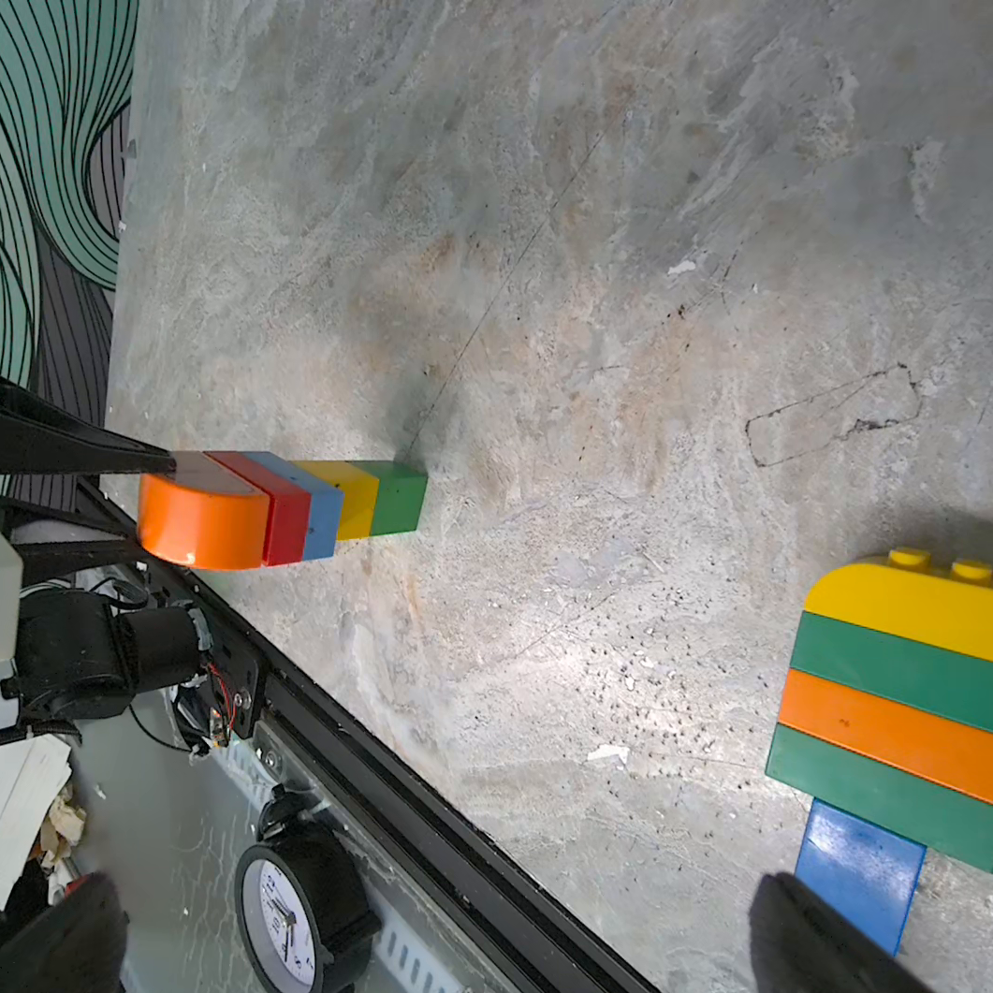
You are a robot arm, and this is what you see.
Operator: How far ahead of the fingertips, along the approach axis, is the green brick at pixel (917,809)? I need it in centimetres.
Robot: 8.2 centimeters
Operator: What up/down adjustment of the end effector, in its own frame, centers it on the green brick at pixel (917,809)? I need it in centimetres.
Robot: 6.6 centimeters down
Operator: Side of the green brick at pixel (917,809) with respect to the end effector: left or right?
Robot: Right
